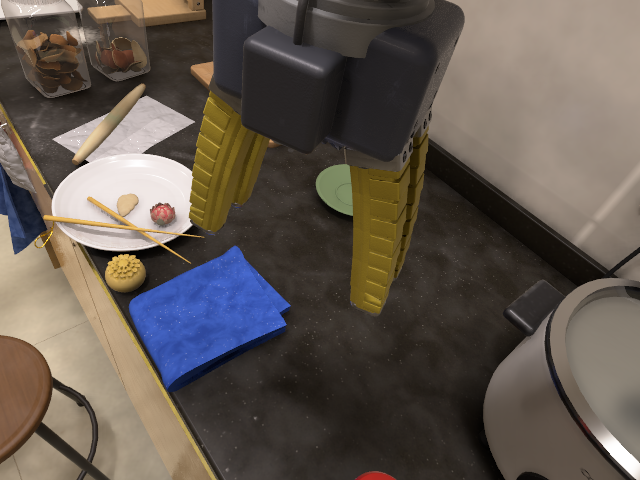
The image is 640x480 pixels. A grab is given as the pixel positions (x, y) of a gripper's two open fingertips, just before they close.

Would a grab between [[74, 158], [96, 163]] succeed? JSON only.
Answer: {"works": false, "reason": "off_balance"}

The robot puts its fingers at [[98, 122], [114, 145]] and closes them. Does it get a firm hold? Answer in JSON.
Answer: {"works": true}

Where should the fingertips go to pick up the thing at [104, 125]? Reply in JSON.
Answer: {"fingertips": [[94, 122], [132, 127]]}

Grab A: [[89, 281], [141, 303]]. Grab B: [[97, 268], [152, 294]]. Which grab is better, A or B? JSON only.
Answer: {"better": "B", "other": "slips"}

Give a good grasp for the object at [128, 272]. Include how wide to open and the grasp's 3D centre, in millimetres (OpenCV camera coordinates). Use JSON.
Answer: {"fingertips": [[97, 286], [155, 272]], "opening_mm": 68, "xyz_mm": [-242, 49, 551]}

